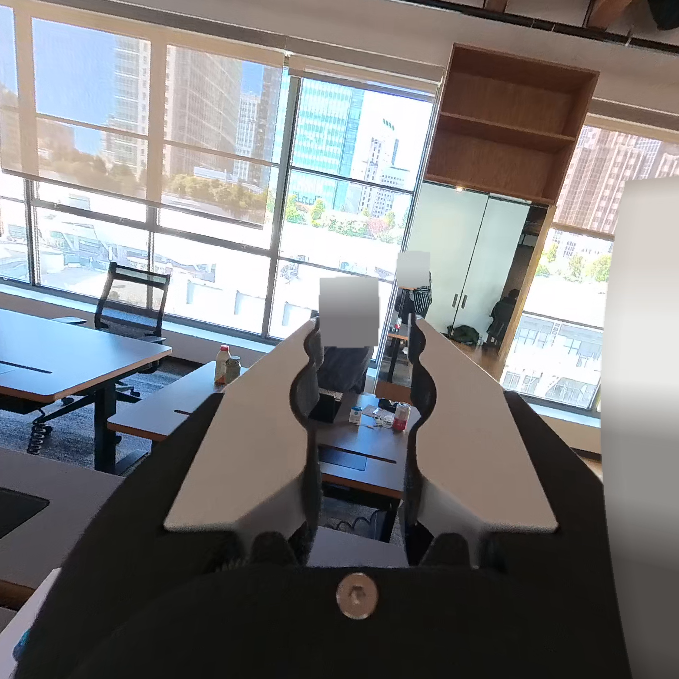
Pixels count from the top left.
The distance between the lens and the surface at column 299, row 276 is 348 cm.
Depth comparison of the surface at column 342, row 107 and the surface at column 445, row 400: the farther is the surface at column 342, row 107.
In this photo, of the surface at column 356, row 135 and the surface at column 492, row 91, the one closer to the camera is the surface at column 492, row 91.
